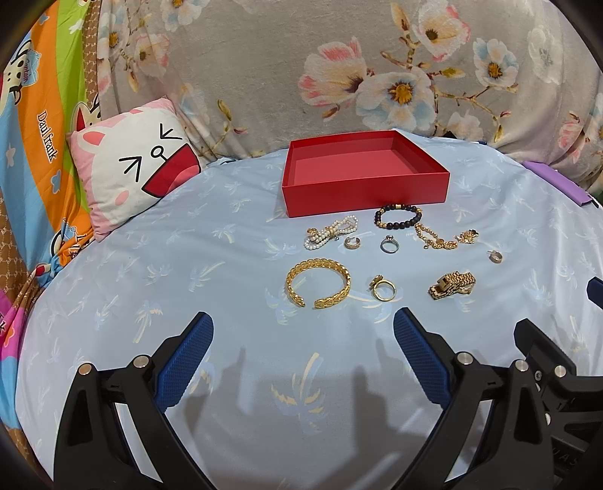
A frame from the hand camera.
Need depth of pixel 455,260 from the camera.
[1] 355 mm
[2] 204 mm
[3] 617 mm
[2] 204 mm
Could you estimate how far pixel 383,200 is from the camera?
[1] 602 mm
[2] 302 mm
[2] 302 mm
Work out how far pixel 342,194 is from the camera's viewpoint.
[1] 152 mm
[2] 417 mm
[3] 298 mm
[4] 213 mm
[3] 298 mm
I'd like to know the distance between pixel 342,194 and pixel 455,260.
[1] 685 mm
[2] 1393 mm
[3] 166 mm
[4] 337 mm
[3] 166 mm
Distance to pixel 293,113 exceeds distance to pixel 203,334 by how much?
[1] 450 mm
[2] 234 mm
[1] 450 mm
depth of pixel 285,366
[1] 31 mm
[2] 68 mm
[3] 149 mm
[3] 149 mm
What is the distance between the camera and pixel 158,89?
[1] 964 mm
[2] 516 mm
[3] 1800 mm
[2] 516 mm
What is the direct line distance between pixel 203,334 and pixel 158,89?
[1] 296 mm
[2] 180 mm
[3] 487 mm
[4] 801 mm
[4] 801 mm
